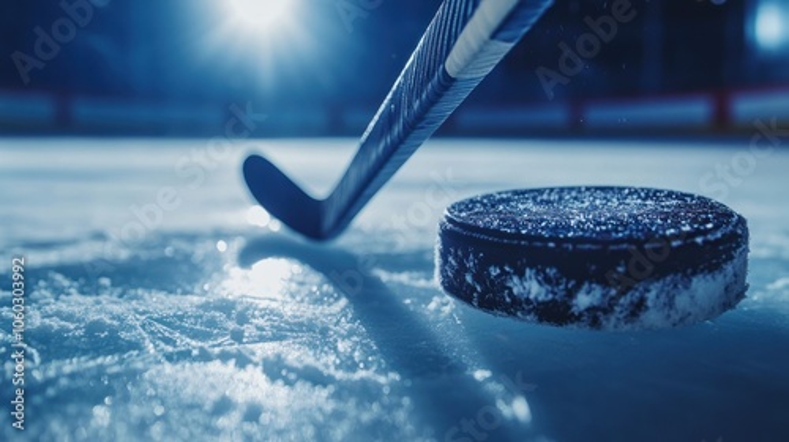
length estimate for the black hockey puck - 3.0 inches.
